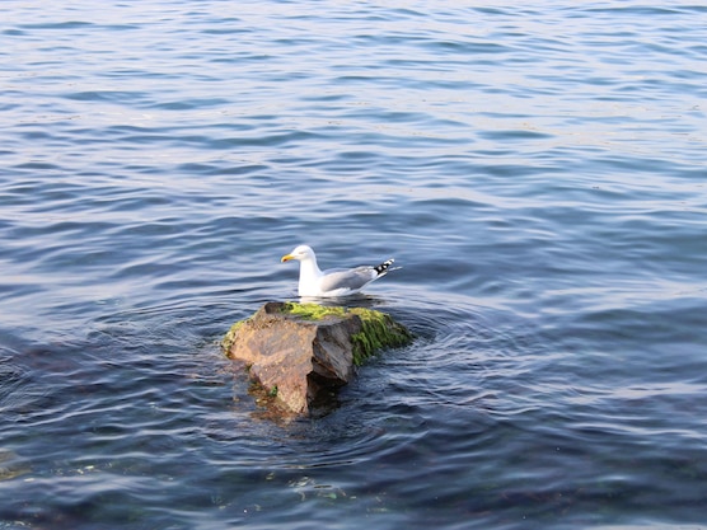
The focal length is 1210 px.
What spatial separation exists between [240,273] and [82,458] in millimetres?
4750

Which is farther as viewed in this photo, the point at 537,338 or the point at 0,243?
the point at 0,243

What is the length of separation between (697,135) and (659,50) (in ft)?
24.6

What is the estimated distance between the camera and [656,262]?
13.4m

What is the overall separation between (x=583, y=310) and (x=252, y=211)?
15.8 feet

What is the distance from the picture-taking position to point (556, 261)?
1338 cm

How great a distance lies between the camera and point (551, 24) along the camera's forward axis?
94.3 feet

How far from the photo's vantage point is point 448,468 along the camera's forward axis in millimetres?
8209

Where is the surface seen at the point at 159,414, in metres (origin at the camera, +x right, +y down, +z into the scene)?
(-1.43, 1.11, 8.96)

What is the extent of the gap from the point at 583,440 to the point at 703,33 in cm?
2087

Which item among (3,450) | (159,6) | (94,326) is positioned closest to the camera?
(3,450)

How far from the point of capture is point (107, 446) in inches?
331

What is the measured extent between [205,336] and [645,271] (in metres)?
5.11

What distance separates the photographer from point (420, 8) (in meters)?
30.4

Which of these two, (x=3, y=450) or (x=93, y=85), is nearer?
(x=3, y=450)

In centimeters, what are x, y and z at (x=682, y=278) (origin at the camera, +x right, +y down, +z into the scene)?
(349, 15, 1290)

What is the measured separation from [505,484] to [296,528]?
150cm

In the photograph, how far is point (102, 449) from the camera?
837cm

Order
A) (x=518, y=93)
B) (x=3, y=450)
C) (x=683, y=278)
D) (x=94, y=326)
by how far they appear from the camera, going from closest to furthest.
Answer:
(x=3, y=450) → (x=94, y=326) → (x=683, y=278) → (x=518, y=93)

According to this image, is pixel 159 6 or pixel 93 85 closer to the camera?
pixel 93 85

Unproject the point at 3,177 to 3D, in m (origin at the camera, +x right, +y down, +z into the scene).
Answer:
(-4.65, -1.16, 16.12)

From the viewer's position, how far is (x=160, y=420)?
29.1 feet

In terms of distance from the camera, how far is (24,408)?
896 cm
